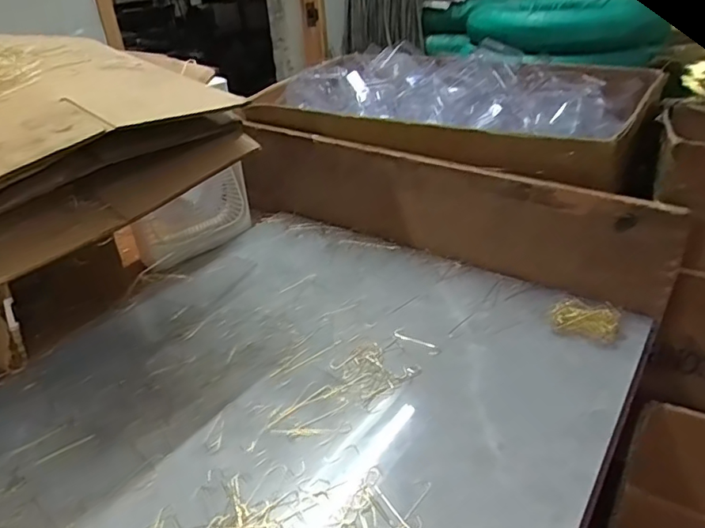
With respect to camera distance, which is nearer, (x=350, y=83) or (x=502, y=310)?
(x=502, y=310)

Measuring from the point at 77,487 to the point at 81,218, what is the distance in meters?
0.249

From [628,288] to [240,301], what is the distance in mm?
508

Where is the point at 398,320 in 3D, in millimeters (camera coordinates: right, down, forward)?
(59, 73, 692)

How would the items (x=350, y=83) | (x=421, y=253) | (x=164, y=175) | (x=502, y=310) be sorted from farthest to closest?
(x=350, y=83) > (x=421, y=253) > (x=502, y=310) > (x=164, y=175)

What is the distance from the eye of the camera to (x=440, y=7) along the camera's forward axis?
1615 millimetres

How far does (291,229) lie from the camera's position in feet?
3.006

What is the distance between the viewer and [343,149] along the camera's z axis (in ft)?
2.736

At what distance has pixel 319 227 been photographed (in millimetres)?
910

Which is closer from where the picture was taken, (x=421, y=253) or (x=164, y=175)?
(x=164, y=175)

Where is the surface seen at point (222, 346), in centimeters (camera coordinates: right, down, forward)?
(-15.8, 10.1, 65.5)

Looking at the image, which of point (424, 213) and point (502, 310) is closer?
point (502, 310)

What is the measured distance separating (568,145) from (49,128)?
59.2 cm

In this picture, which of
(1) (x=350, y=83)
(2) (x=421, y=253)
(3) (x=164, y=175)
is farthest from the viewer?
(1) (x=350, y=83)

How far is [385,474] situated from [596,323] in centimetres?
32.4

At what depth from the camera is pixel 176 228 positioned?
86.3cm

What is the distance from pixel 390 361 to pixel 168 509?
273mm

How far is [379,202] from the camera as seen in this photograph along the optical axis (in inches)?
34.48

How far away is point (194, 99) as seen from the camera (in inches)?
22.40

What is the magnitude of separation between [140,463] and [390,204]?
1.727 feet

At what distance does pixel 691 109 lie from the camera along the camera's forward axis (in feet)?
2.620

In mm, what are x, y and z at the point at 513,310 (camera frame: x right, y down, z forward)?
(207, 59, 692)

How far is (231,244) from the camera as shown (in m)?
0.884
